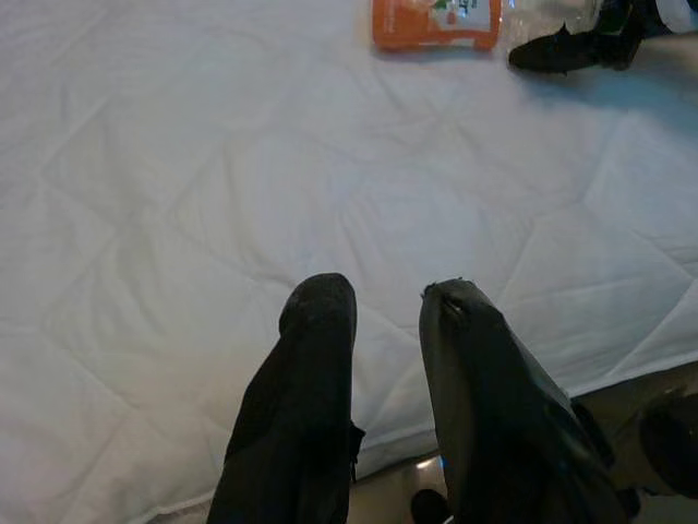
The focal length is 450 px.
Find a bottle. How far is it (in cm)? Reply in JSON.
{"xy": [434, 21], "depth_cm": 34.0}
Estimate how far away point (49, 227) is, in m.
0.338
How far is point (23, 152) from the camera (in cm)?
37.5
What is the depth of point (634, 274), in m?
0.302
